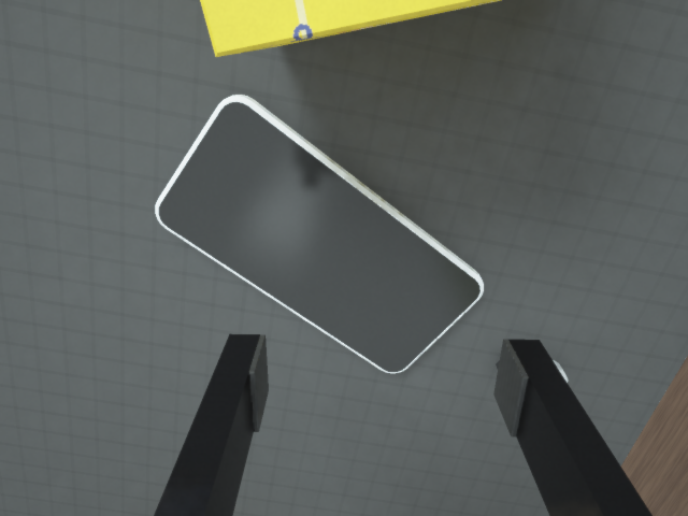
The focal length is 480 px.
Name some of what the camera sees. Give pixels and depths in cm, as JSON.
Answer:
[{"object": "phone", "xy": [314, 238], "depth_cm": 21.3}]

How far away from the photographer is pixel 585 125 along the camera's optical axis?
19.8 centimetres

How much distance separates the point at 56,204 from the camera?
0.713 ft

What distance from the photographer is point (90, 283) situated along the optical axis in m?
0.234

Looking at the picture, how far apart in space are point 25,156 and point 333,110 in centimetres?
13.5

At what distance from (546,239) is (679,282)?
69mm

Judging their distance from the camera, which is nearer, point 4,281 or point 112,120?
point 112,120

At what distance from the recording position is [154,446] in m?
0.279

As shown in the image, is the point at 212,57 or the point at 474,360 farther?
the point at 474,360

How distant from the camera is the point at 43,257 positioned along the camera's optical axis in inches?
9.01

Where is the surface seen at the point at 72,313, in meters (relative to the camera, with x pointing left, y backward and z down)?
(0.136, -0.242, 0.028)

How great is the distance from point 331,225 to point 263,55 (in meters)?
0.073

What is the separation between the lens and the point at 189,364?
0.254 m

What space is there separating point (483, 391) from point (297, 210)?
0.141 meters

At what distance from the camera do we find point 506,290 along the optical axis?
231 mm

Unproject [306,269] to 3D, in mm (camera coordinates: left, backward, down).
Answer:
(17, -219, 5)

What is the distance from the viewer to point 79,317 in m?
0.243

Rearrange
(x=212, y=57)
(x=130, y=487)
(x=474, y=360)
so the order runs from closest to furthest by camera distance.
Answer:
(x=212, y=57) → (x=474, y=360) → (x=130, y=487)
